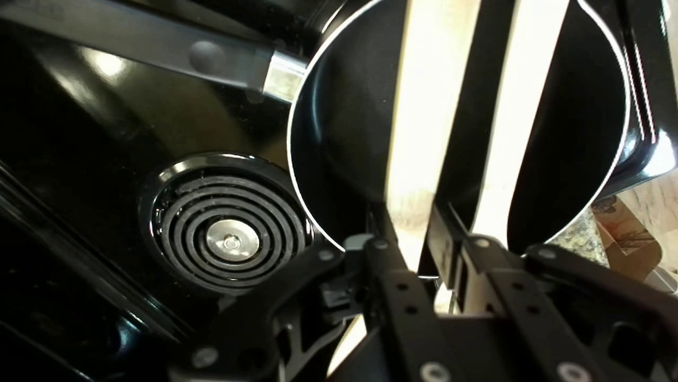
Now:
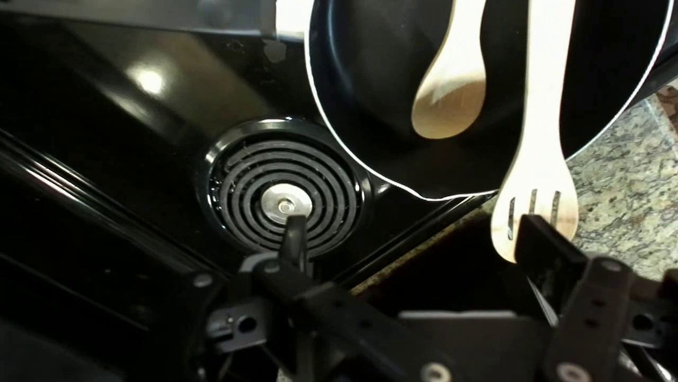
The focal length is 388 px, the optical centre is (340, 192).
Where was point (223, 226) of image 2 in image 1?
[160, 249]
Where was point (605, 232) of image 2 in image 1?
hidden
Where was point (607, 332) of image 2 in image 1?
on the gripper
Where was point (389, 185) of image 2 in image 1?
hidden
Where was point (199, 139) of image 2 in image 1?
[157, 156]
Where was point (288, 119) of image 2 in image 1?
[254, 158]
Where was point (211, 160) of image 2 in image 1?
[163, 180]
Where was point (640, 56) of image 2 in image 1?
[586, 187]
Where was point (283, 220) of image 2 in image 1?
[227, 255]
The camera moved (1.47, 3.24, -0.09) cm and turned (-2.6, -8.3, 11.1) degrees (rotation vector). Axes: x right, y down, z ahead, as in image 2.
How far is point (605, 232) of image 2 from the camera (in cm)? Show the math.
Match in image 1: hidden, so can't triangulate
Depth by eye ≈ 48.8 cm
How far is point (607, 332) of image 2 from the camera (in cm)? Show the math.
Match in image 1: it moves with the camera, so can't triangulate
Depth by eye ≈ 8.2 cm
